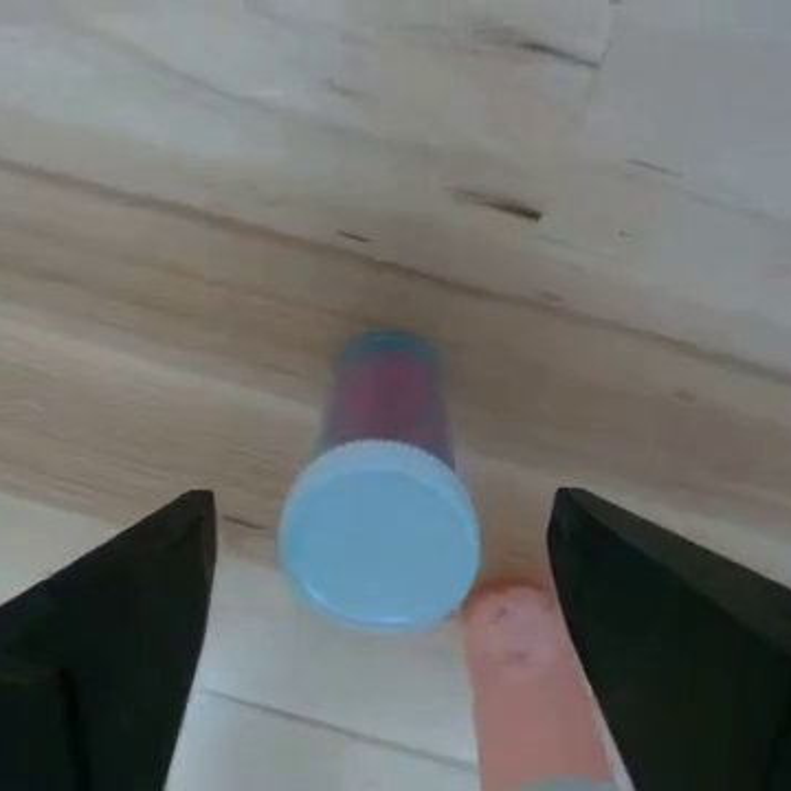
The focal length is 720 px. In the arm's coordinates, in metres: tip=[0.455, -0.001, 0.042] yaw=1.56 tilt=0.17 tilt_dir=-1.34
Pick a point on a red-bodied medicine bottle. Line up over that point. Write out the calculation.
Red-bodied medicine bottle: pixel (379, 488)
Spot straight below the gripper: (372, 519)
Error right in the picture ≈ 0.001 m
Error up in the picture ≈ 0.011 m
Picture right, in the arm's axes = (cos(yaw), sin(yaw)) = (cos(1.56), sin(1.56)) = (0.011, 1.000)
Picture up, in the arm's axes = (-sin(yaw), cos(yaw)) = (-1.000, 0.011)
Move = error right × picture right + error up × picture up = 0.001 × (0.011, 1.000) + 0.011 × (-1.000, 0.011) = (-0.011, 0.001) m
New position = tip + move = (0.455, -0.001) + (-0.011, 0.001) = (0.444, 0.000) m
Length of the move = √((-0.011)² + 0.001²) = 0.011 m
Lined up before moving (within 0.02 m)? 0.011 < 0.02, so yes
